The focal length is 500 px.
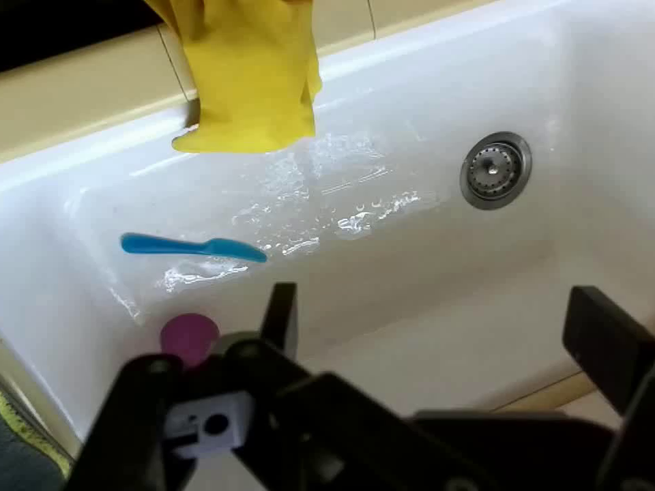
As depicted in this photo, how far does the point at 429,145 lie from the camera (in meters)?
0.646

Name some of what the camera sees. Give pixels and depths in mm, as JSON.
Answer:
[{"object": "yellow gloves", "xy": [252, 82], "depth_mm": 363}, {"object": "sink", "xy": [413, 307], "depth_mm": 745}]

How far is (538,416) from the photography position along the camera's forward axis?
0.097 metres

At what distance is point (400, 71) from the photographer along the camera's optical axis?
0.584 meters

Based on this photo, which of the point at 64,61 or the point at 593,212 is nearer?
the point at 64,61

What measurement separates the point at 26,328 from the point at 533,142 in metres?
0.644

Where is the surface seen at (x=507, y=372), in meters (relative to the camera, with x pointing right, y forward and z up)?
(0.249, 0.690, -0.176)

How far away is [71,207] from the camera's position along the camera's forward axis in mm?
555

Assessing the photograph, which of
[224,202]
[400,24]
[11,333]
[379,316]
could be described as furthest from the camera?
[379,316]

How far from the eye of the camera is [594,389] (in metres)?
0.667

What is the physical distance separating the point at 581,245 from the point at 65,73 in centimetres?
69.9

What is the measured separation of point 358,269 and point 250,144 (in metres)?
0.317

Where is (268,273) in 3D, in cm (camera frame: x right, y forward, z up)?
(-7.8, 66.4, -3.8)

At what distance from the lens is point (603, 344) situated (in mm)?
136

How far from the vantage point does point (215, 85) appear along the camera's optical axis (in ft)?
1.181

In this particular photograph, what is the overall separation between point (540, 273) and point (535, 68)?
1.008ft

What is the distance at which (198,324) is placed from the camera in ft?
2.163

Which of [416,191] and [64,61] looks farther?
[416,191]
